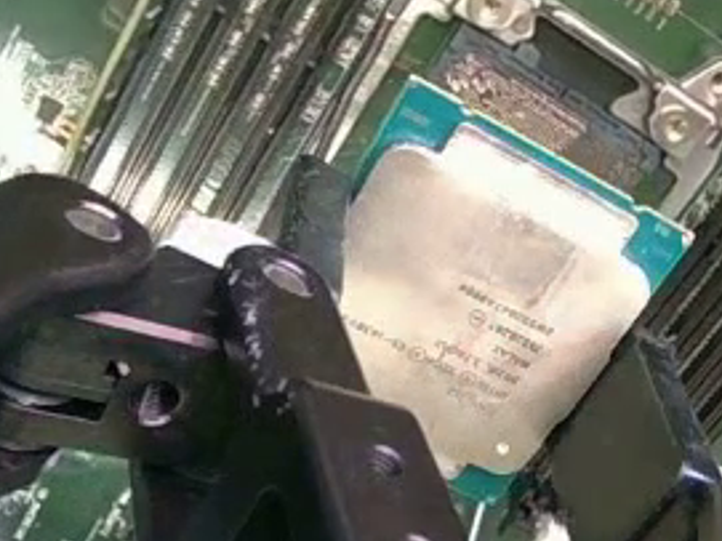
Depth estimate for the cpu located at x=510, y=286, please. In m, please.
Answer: 0.143 m.
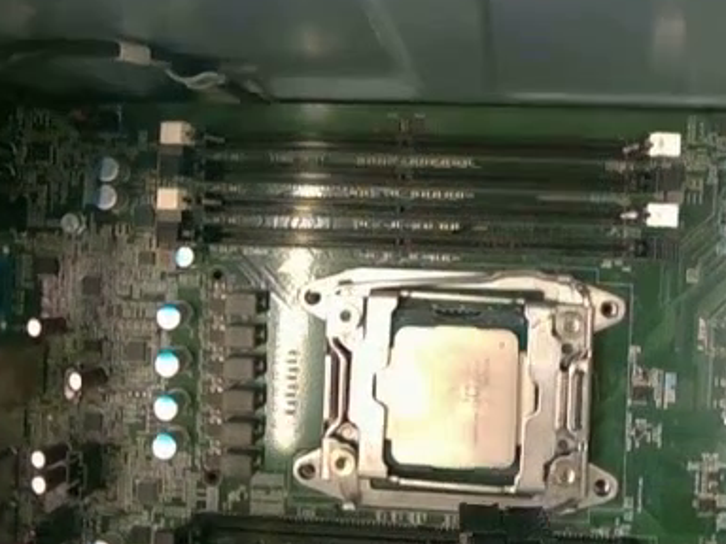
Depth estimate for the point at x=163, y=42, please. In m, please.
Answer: 0.206 m.
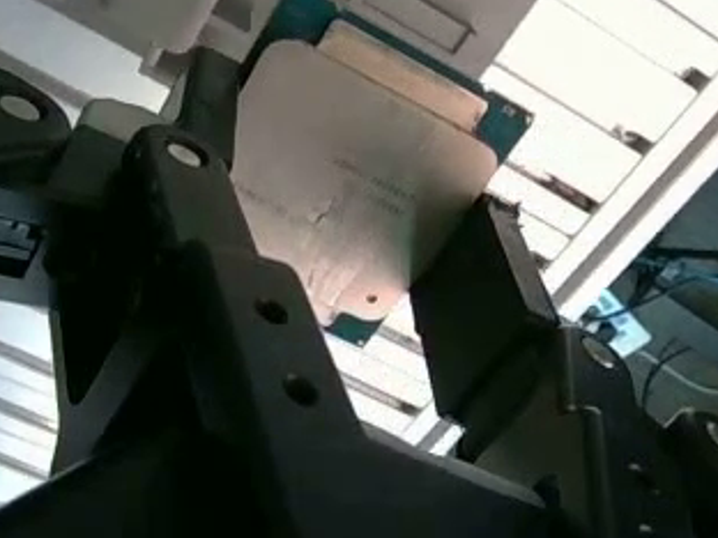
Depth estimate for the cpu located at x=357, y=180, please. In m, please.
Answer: 0.144 m.
